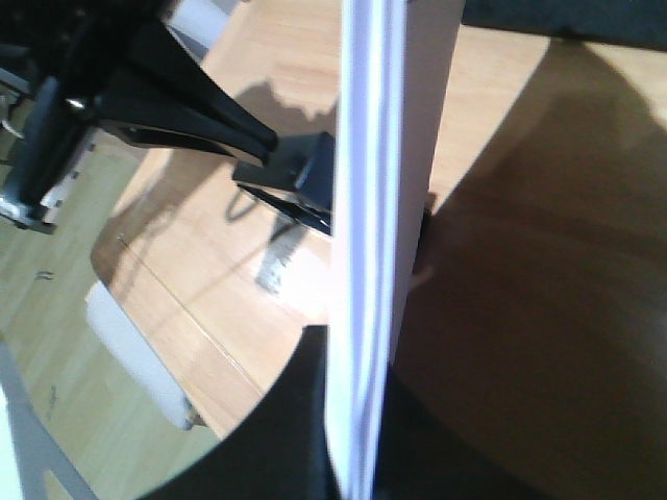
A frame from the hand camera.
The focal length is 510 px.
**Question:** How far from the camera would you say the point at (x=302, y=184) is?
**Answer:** 8.9 in

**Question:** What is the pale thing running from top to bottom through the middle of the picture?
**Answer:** It is a thin, flat white object seen nearly edge-on.

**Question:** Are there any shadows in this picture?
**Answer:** Yes, there are dark shadows, including a large one on the right side.

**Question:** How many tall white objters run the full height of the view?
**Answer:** Just one.

